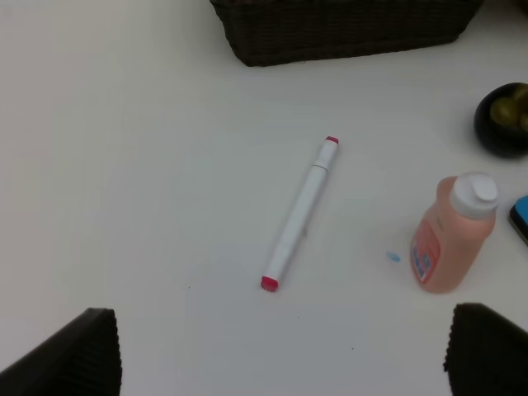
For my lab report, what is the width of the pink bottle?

42 millimeters

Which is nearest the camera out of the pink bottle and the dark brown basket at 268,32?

the pink bottle

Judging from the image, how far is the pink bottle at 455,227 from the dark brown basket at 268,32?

246 millimeters

